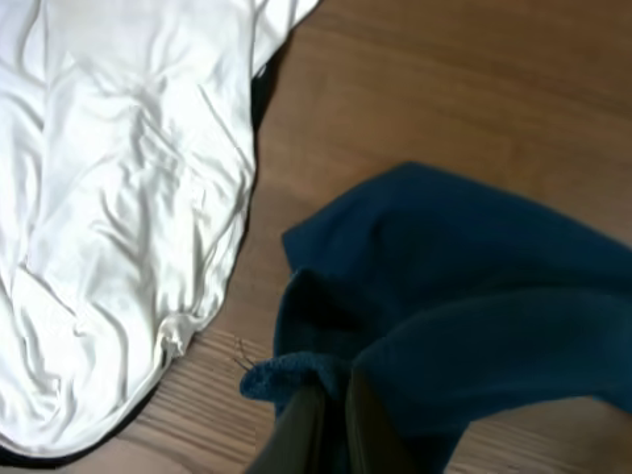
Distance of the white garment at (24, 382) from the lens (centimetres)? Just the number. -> 32.3
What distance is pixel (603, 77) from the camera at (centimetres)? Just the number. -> 33.5
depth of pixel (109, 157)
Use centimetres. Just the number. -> 30.9
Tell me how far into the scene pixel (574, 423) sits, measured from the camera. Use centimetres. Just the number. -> 35.0
